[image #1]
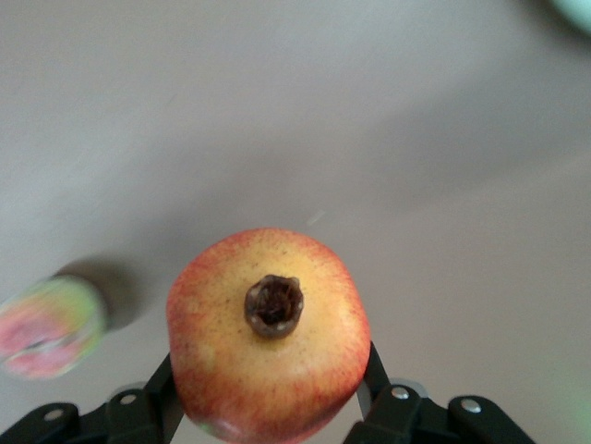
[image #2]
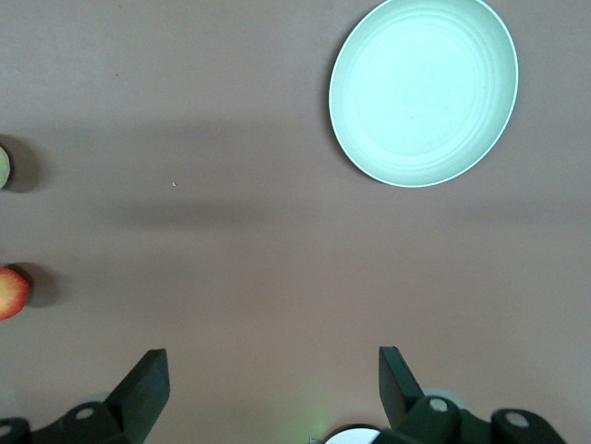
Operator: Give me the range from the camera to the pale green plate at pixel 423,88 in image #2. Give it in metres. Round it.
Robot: 0.44
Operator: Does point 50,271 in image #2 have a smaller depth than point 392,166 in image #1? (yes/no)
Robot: no
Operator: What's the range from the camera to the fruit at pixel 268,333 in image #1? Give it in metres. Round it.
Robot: 0.11
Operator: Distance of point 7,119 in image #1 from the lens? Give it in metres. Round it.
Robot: 0.27
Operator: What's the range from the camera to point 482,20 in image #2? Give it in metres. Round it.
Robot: 0.40
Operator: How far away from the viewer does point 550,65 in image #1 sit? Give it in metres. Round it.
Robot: 0.27
